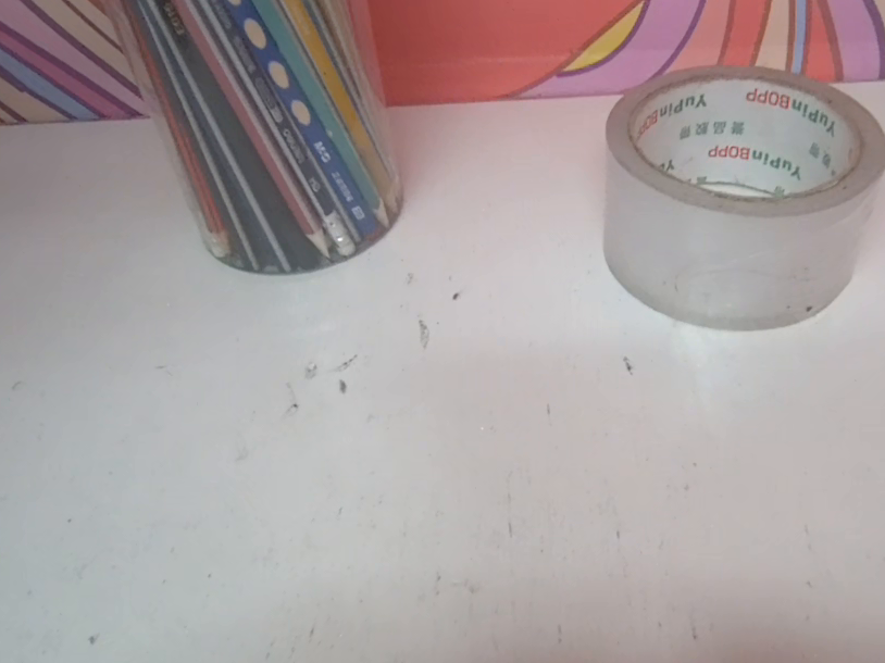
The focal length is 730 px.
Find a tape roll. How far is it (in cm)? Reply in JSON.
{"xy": [747, 157], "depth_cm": 30.9}
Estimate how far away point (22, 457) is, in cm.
23.3
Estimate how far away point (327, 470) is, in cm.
22.5
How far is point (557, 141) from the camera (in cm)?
34.8
